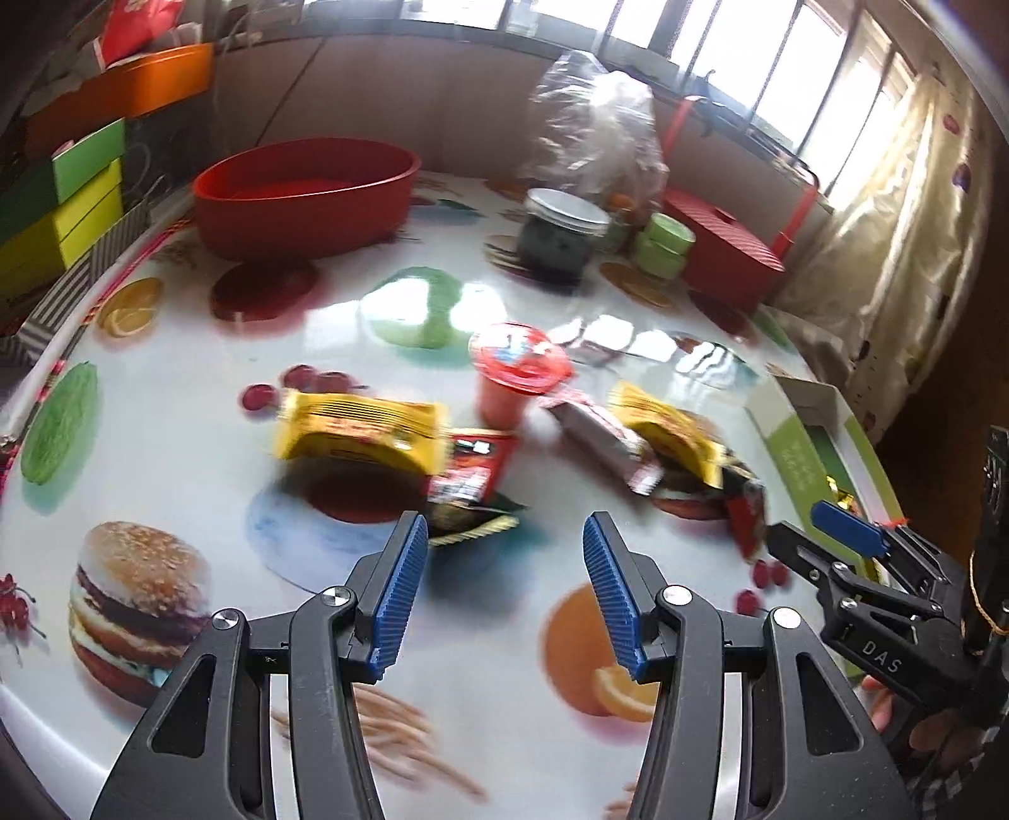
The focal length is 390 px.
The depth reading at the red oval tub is 22 cm.
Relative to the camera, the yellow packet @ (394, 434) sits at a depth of 16 cm.
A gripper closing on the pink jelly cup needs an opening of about 5 cm.
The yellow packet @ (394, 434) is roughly 3 cm across.
